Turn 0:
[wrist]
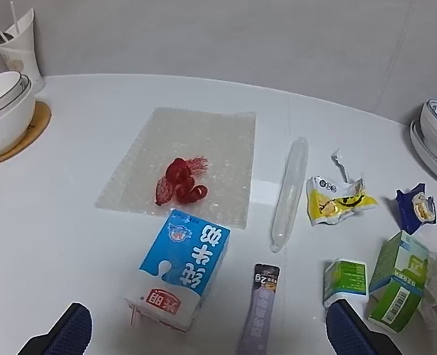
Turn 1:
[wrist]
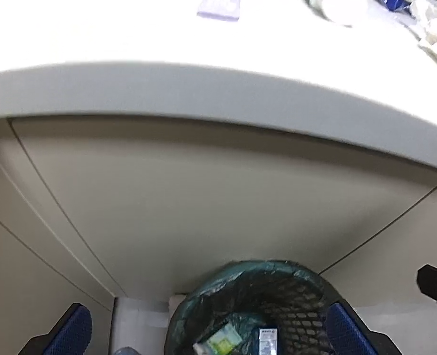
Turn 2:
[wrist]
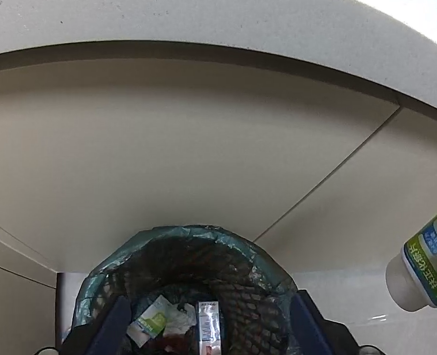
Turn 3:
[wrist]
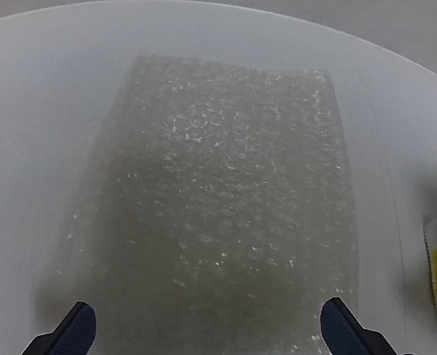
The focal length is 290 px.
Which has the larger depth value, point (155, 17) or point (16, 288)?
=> Point (155, 17).
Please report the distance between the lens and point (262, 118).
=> 21.6 cm.
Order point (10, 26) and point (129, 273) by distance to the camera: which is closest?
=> Point (129, 273).
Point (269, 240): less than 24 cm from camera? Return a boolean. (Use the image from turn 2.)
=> False
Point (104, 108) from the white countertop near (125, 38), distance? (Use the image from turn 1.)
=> 4.2 cm.
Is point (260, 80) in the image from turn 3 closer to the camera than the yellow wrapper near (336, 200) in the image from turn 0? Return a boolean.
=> True
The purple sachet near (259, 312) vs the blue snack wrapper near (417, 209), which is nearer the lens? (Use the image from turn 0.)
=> The purple sachet.
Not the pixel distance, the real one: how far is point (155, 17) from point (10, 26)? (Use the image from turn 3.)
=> 19.7 cm.
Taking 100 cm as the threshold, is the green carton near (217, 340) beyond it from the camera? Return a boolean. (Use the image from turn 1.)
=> False
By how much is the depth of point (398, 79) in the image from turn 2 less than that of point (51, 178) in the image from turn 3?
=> 5.1 cm.
